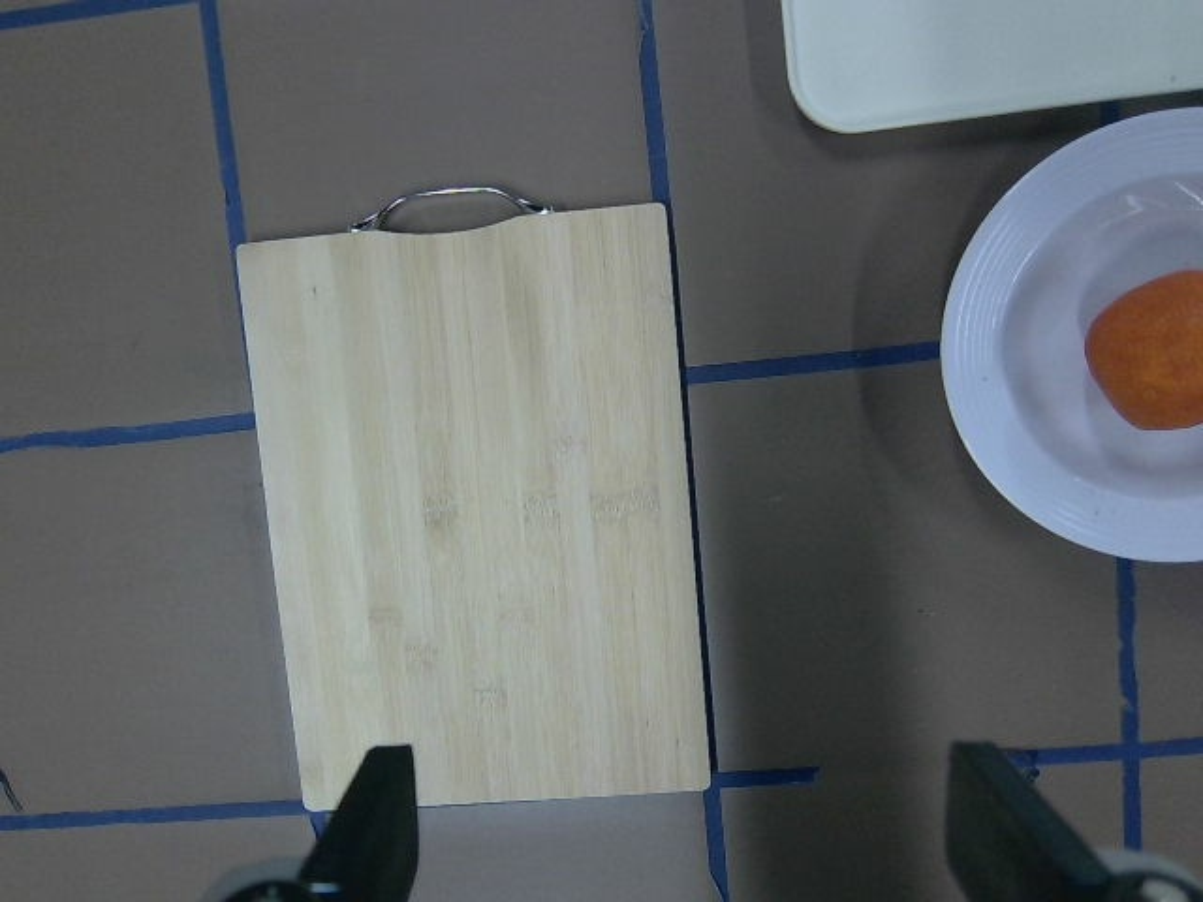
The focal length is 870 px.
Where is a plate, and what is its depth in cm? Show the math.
Position in the image: (1104, 217)
Endpoints: (1072, 143), (1072, 540)
Apparent span = 540 - 143 = 397 px
Actual span ≈ 20.2 cm
Depth = focal length * actual span / apparent span = 870 * 20.2 / 397 = 44.3 cm
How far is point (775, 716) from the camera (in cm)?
50.6
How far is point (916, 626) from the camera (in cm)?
49.7
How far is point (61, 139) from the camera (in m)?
0.49
